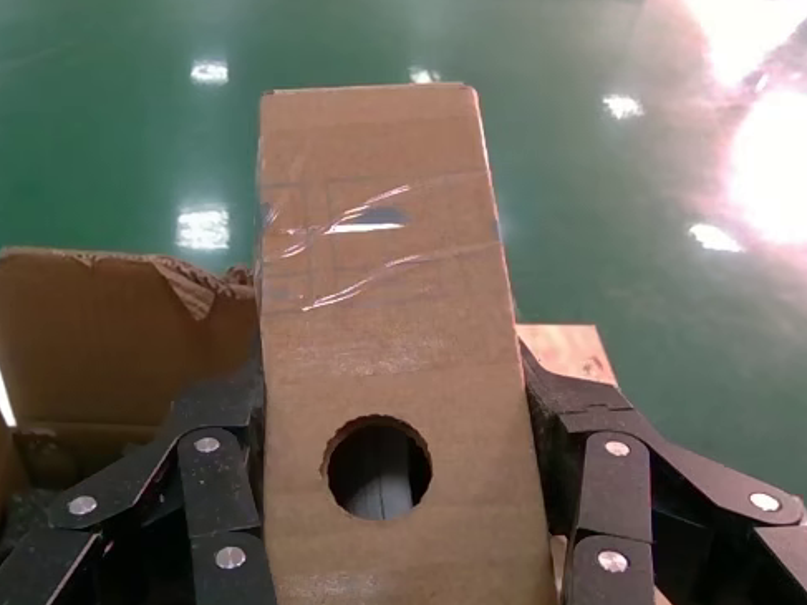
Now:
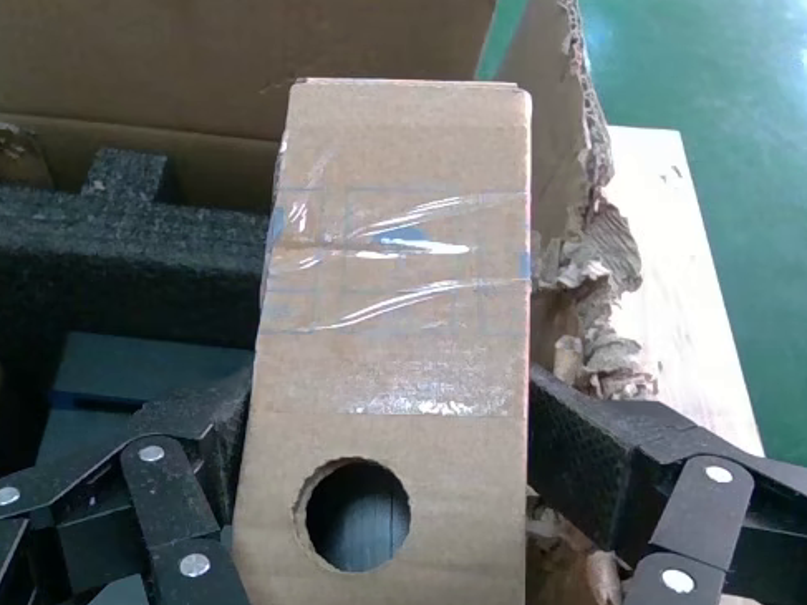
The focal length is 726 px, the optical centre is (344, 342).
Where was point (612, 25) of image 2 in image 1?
[520, 221]
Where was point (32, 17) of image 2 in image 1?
[82, 360]
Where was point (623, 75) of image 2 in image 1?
[537, 271]
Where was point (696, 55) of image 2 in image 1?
[598, 253]
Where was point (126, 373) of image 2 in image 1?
out of view
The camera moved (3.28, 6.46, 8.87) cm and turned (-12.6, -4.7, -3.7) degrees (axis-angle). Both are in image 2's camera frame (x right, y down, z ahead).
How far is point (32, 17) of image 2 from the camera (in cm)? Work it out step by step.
In image 1: (82, 360)
Lens distortion: small
Corrected for the turn = (82, 360) rotated by (12.6, 4.7, 3.7) degrees = (147, 185)
Parallax in y = 185 - 17 = 168 px
Pixels from centre = 185 - 342 = -157 px
Depth = (focal length × move down - pixels from centre × move ahead) / parallax = (726 × 6.46 - (-157) × 8.87) / 168 = (4689.96 - (-1392.59)) / 168 = 6082.55 / 168 = 36.2 cm
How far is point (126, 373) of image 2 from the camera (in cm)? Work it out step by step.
In image 1: out of view, so can't triangulate
Depth by eye ≈ 42.5 cm
